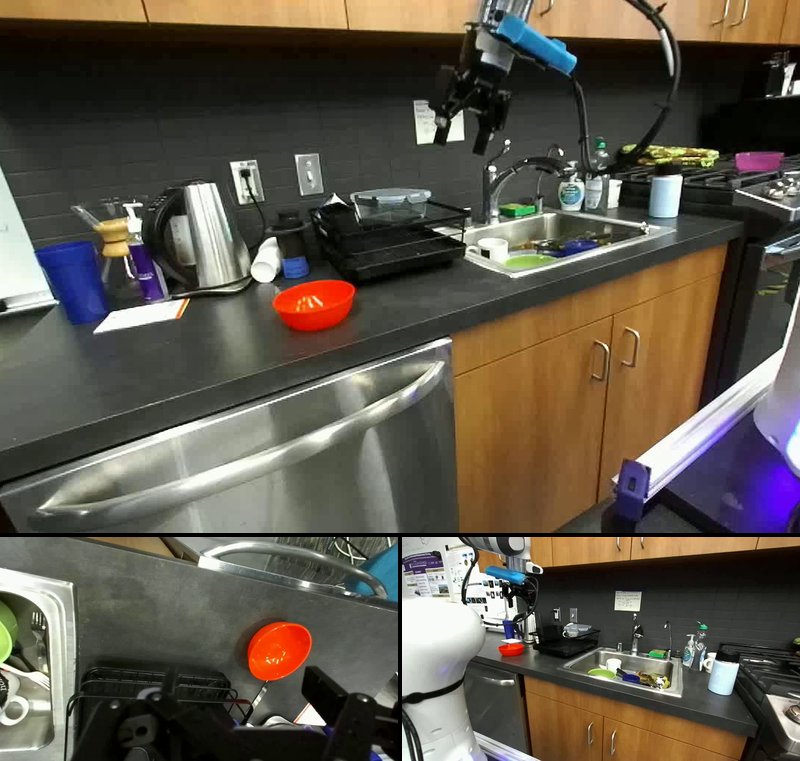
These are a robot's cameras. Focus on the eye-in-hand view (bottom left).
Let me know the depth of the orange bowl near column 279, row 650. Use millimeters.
Approx. 504 millimeters.
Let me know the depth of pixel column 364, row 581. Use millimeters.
Approx. 611 millimeters.
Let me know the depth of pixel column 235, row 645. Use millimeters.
Approx. 483 millimeters.
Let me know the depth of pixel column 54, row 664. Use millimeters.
Approx. 399 millimeters.
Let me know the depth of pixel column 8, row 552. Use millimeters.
Approx. 308 millimeters.
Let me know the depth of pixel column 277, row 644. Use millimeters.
Approx. 494 millimeters.
